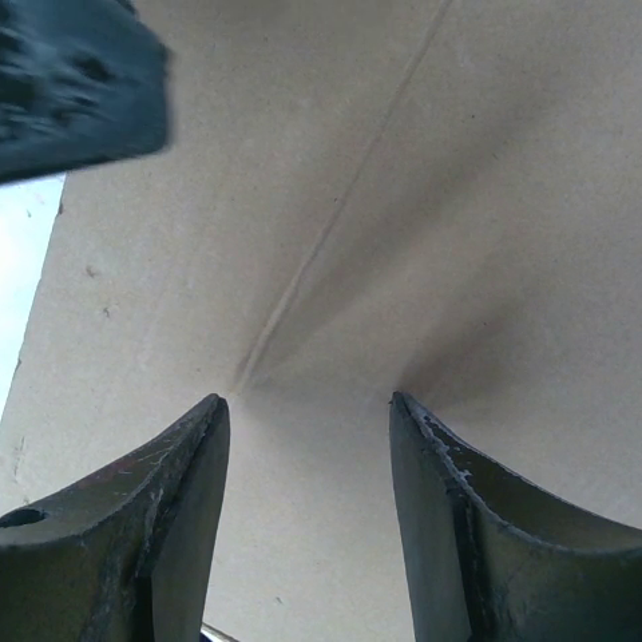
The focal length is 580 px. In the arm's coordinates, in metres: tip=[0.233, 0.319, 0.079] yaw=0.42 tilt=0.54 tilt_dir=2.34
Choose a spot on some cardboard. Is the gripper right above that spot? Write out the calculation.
Cardboard: at (514, 207)
Going straight down, the gripper lands at: (310, 400)
Offset right in the picture ~ 0.045 m
Offset up in the picture ~ 0.051 m
Picture right, in the arm's axes = (cos(yaw), sin(yaw)) = (cos(0.42), sin(0.42)) = (0.913, 0.408)
Picture up, in the arm's axes = (-sin(yaw), cos(yaw)) = (-0.408, 0.913)
Move = offset right * picture right + offset up * picture up = 0.045 * (0.913, 0.408) + 0.051 * (-0.408, 0.913) = (0.020, 0.065) m
Target = tip + move = (0.233, 0.319) + (0.020, 0.065) = (0.253, 0.384) m
Length of the move = sqrt(0.020**2 + 0.065**2) = 0.068 m
Lined up (within 0.02 m)? 0.068 >= 0.02, so no
